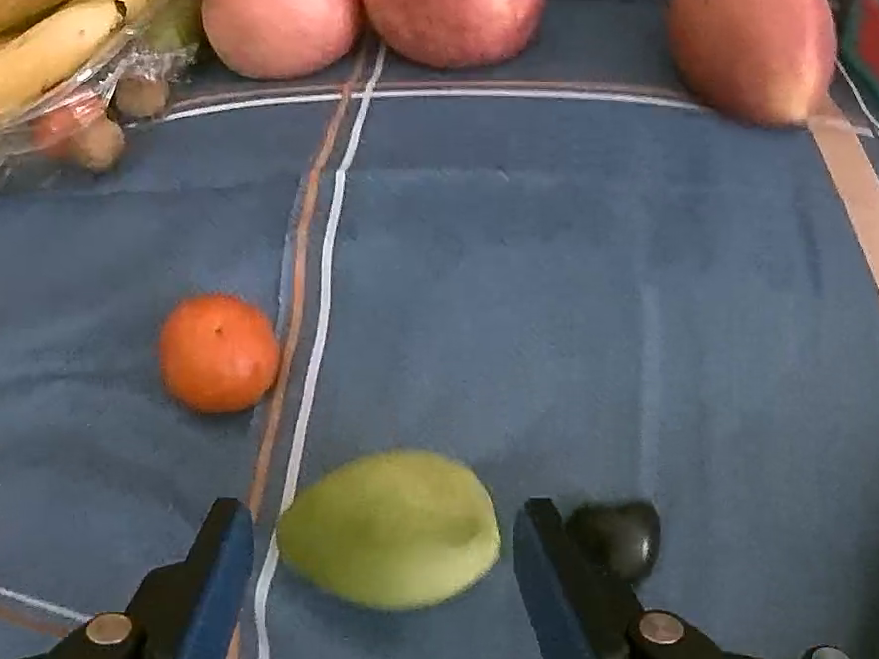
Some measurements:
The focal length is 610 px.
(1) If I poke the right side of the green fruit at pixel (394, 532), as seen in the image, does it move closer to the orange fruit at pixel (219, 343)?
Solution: yes
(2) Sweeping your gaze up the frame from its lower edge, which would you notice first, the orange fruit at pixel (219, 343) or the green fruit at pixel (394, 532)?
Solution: the green fruit
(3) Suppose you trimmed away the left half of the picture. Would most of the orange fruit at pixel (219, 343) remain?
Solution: no
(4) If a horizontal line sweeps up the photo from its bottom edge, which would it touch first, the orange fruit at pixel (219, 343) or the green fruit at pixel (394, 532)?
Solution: the green fruit
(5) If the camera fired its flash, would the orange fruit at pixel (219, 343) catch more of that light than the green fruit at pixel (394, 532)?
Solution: no
